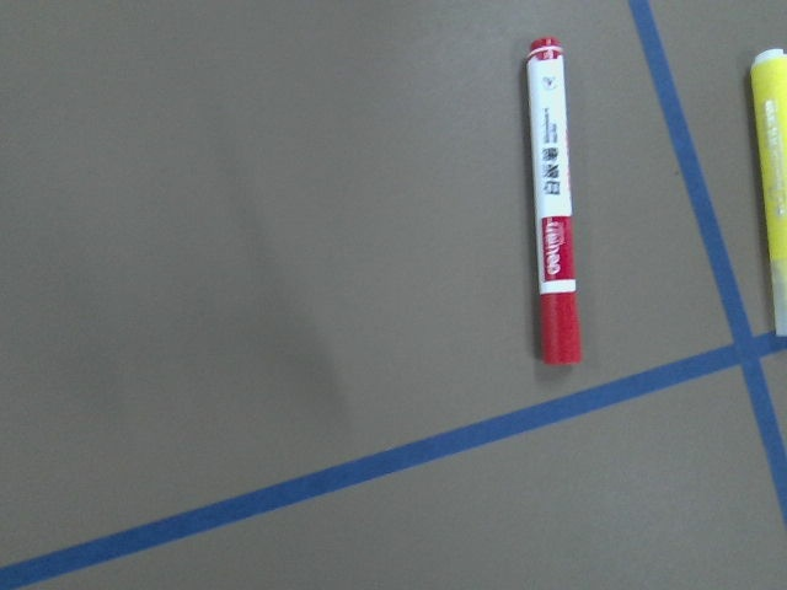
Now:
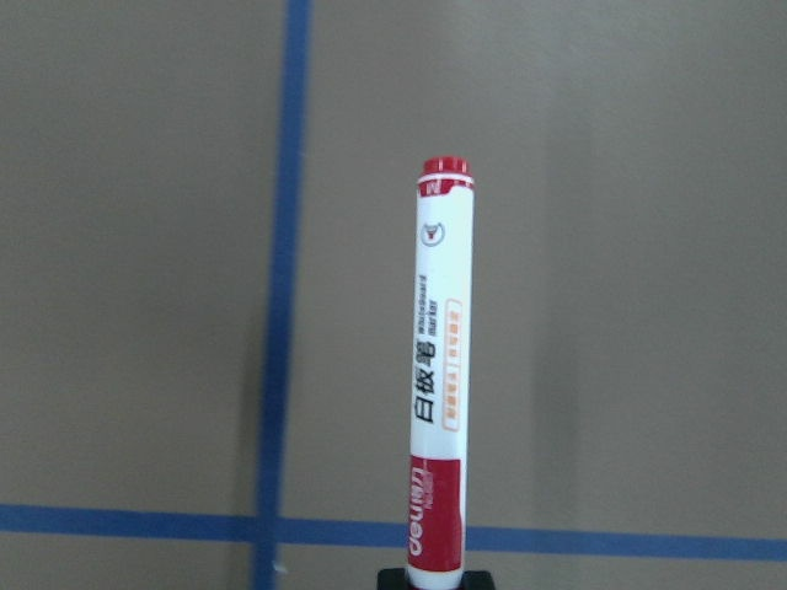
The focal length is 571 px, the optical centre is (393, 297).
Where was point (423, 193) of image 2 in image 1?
moved
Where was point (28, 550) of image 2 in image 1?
out of view
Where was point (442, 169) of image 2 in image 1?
moved
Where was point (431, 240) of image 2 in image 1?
moved
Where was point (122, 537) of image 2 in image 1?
out of view
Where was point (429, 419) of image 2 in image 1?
moved
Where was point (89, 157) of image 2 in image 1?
out of view
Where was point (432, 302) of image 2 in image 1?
moved
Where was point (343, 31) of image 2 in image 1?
out of view
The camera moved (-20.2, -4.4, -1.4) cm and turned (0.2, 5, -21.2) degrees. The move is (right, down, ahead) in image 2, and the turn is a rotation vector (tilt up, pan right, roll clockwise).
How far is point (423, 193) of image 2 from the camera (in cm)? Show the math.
Same point in image 1: it moved, so can't triangulate
Depth ≈ 13.1 cm
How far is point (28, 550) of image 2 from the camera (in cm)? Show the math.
Same point in image 1: out of view, so can't triangulate
Depth ≈ 21.2 cm
